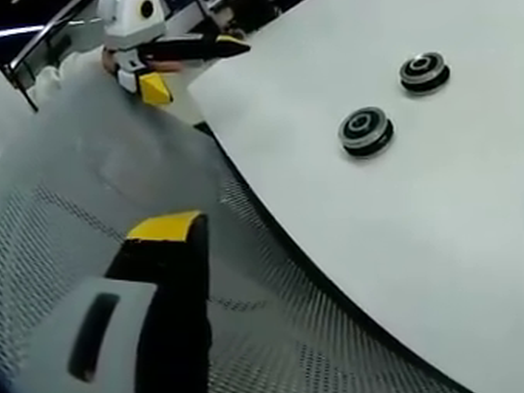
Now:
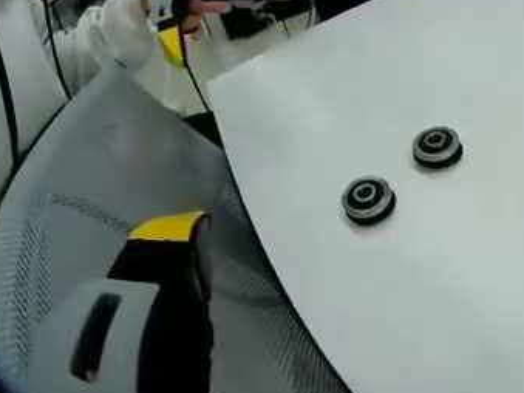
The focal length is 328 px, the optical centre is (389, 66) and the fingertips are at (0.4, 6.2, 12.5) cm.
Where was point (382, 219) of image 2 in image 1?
[380, 147]
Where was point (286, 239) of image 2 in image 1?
[286, 190]
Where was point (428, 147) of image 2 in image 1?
[415, 71]
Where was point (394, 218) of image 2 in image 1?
[392, 144]
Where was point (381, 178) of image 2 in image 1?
[374, 107]
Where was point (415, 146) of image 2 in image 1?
[401, 73]
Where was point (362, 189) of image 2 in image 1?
[357, 120]
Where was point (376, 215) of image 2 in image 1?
[374, 143]
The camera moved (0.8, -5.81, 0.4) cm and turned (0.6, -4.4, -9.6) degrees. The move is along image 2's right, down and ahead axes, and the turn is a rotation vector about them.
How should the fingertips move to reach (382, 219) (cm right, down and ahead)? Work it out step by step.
Match in image 1: (380, 147)
Lens distortion: too large to triangulate
Depth by eye ≈ 24.3 cm
Right of the camera ≈ -0.6 cm
Down from the camera ≈ 12.3 cm
Offset = (right, down, depth) - fingertips = (-0.6, 12.3, 24.3) - (0.4, 6.2, 12.5) = (-1.0, 6.1, 11.8) cm
Would the fingertips close on that exact spot? no
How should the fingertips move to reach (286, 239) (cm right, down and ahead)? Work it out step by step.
Match in image 1: (286, 190)
Lens distortion: too large to triangulate
Depth by eye ≈ 24.5 cm
Right of the camera ≈ -8.8 cm
Down from the camera ≈ 14.9 cm
Offset = (right, down, depth) - fingertips = (-8.8, 14.9, 24.5) - (0.4, 6.2, 12.5) = (-9.2, 8.7, 12.0) cm
Would the fingertips close on that exact spot? no
